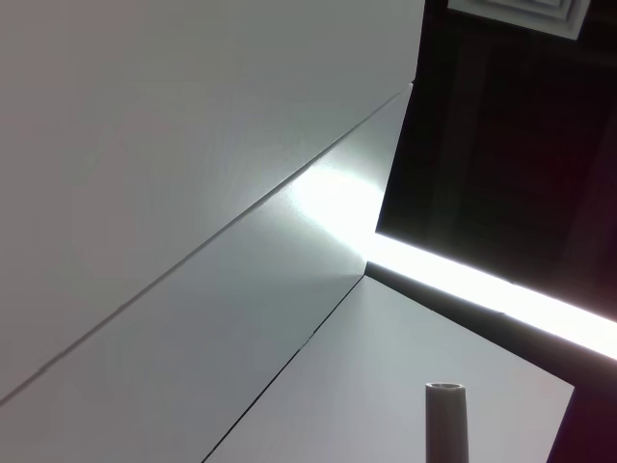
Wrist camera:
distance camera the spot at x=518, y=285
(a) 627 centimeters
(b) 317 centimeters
b
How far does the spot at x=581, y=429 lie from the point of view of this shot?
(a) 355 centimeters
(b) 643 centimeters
a
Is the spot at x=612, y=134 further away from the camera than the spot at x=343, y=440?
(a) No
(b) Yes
b
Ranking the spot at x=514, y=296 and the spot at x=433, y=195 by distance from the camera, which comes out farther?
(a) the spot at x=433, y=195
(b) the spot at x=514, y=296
a
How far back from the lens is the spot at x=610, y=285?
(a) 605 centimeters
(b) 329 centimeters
b
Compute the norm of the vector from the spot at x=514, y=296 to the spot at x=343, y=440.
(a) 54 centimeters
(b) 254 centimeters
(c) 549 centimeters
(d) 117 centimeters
b
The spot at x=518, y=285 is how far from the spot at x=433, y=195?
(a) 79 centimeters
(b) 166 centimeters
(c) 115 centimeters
a
